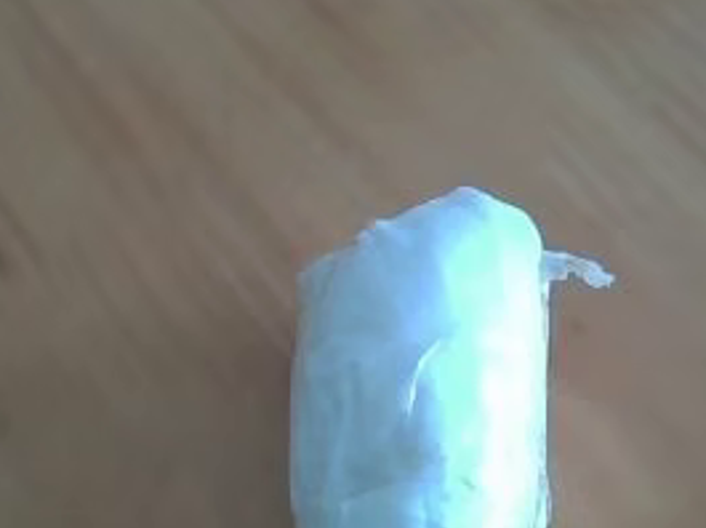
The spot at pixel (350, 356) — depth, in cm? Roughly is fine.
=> 17 centimetres
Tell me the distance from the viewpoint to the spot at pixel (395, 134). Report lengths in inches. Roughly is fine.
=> 10 inches
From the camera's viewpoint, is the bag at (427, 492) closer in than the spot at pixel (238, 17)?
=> yes
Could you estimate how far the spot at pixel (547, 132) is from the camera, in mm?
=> 252 millimetres
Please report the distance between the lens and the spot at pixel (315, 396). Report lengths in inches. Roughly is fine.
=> 7 inches
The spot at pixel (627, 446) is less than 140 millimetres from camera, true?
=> no
